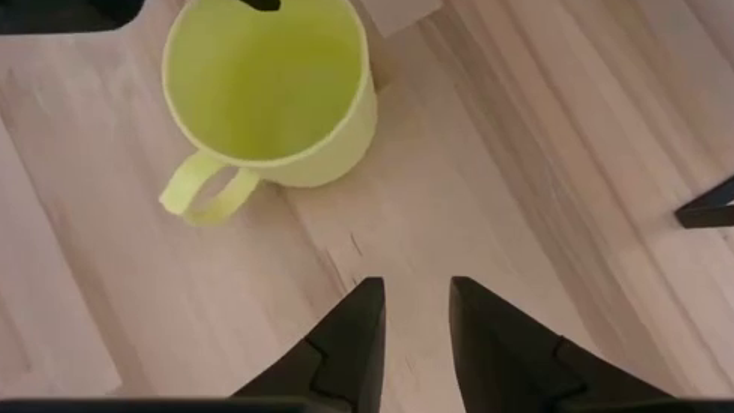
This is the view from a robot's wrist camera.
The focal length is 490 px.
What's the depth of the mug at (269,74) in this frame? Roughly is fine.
283 mm, roughly.
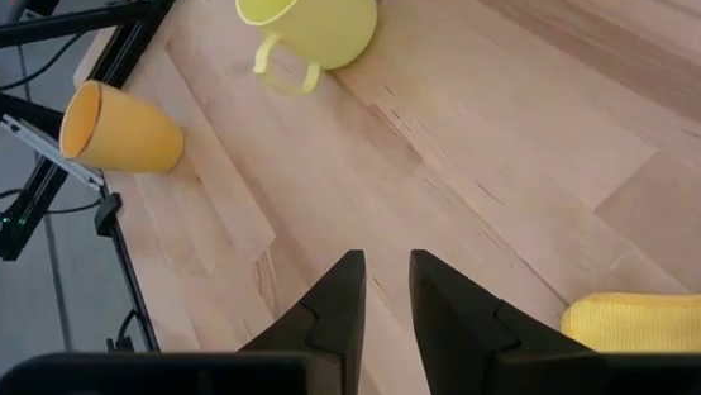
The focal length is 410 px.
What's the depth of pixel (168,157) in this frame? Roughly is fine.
476 mm, roughly.
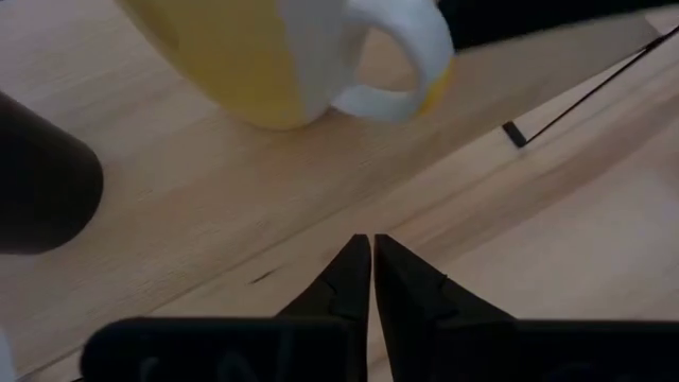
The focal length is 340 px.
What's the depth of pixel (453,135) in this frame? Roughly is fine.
167 mm, roughly.
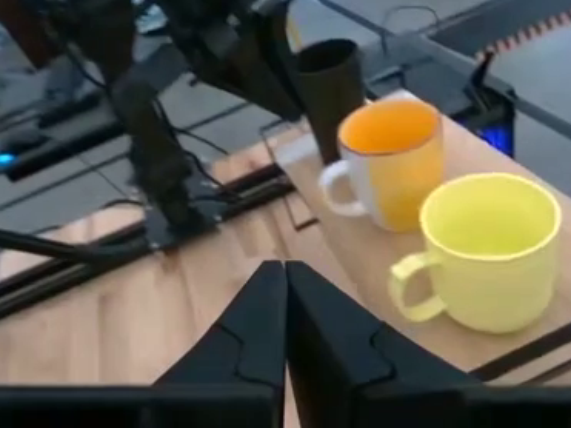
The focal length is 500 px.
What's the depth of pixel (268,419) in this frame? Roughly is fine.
37 mm, roughly.
